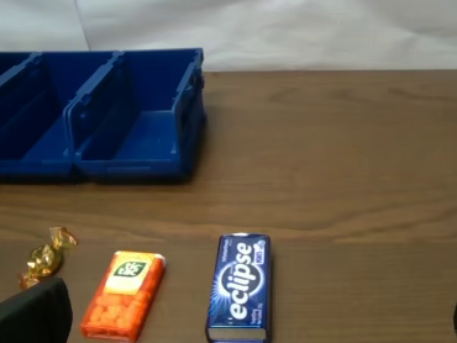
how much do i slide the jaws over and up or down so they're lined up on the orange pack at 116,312 10.1 centimetres left and 14.1 centimetres down
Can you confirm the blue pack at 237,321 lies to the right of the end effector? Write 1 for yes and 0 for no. 0
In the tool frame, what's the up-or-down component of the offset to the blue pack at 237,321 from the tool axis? 13.4 centimetres down
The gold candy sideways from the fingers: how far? 17.2 centimetres left
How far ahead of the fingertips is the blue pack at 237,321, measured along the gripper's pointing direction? around 9.8 centimetres
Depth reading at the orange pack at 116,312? around 26.4 centimetres
